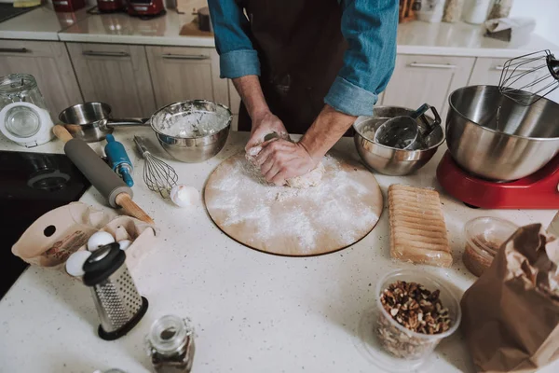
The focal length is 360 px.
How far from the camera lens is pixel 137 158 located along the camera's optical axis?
3.52 ft

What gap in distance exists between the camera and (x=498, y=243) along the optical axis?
0.75 metres

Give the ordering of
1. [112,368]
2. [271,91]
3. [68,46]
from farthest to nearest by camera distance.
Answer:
[68,46], [271,91], [112,368]

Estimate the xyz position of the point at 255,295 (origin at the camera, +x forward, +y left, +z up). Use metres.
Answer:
(0.70, 0.05, -0.21)

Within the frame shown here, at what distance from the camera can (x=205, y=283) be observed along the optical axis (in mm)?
718

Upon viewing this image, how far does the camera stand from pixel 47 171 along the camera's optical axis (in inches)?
40.1

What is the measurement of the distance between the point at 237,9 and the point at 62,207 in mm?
757

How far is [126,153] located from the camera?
1029 millimetres

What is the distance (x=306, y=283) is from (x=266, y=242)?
0.44 feet

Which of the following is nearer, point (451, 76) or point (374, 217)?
point (374, 217)

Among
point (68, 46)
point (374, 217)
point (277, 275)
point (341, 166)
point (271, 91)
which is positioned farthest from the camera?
point (68, 46)

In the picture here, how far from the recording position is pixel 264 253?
2.59 ft

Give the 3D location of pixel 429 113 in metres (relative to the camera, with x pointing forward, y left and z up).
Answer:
(2.01, -0.84, 0.41)

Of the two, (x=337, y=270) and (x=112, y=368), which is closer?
(x=112, y=368)

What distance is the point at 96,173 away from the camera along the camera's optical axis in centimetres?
91

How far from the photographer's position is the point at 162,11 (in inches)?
89.4

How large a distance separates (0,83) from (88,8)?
5.02 ft

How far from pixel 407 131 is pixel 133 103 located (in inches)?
73.0

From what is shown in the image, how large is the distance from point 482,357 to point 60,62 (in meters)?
2.40

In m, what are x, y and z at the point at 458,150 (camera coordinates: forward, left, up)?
(0.87, -0.43, 0.09)

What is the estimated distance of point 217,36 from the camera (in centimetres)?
112

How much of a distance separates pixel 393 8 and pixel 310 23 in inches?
15.8

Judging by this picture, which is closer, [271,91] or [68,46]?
[271,91]
